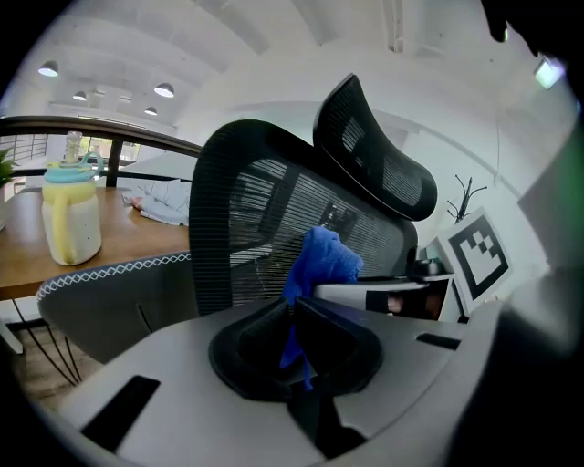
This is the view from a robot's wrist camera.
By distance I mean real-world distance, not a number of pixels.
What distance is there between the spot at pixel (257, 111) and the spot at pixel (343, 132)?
294.4 cm
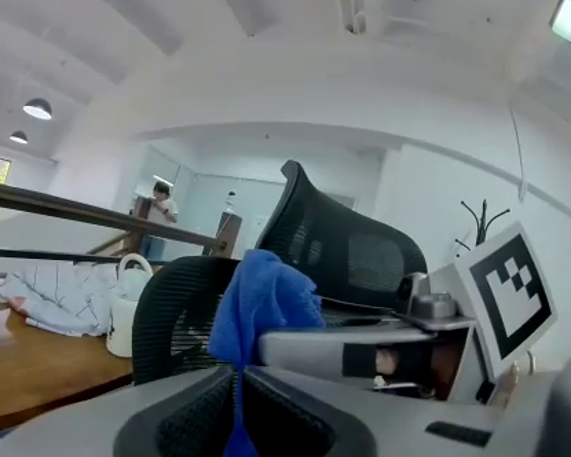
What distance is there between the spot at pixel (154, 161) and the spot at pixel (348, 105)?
343.1 cm
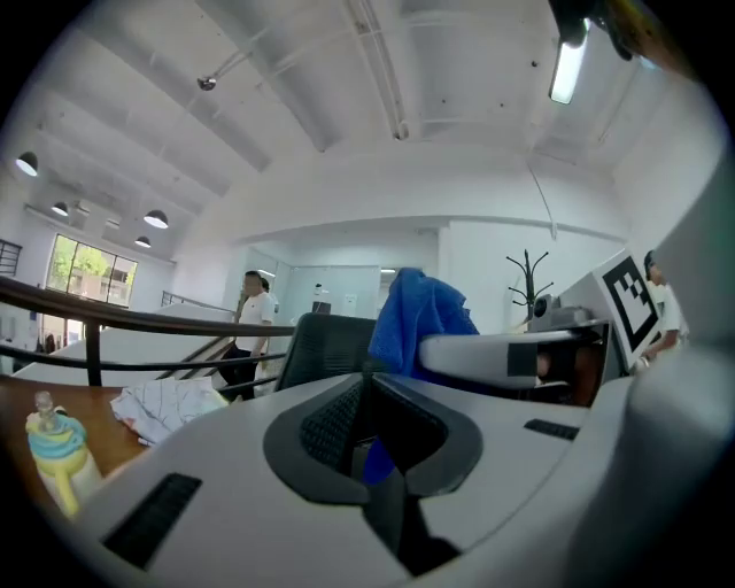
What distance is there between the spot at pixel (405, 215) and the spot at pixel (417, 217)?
11.2 cm
